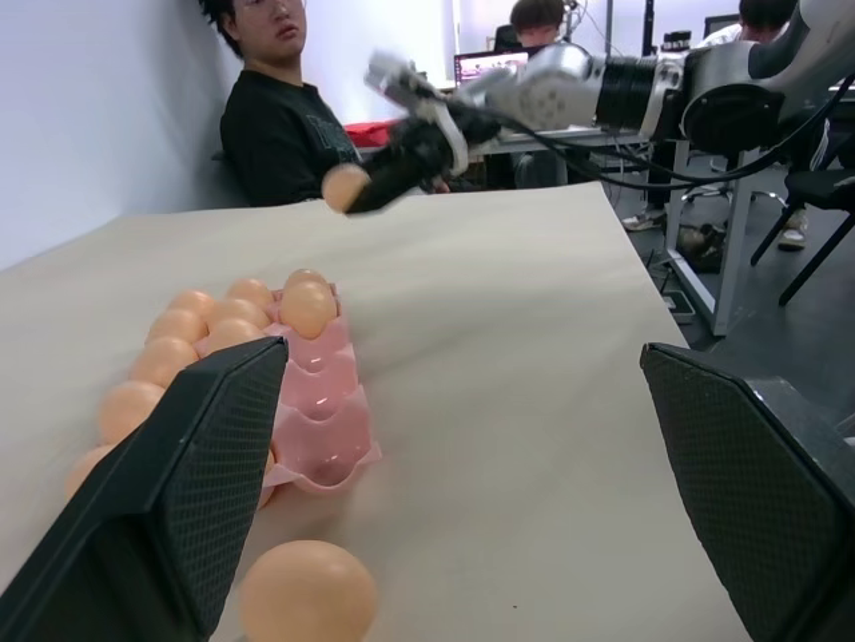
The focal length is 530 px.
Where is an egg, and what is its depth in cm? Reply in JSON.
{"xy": [307, 591], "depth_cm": 18.9}
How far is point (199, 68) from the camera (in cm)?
101.8
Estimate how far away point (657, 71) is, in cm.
38.9
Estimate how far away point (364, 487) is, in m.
0.275
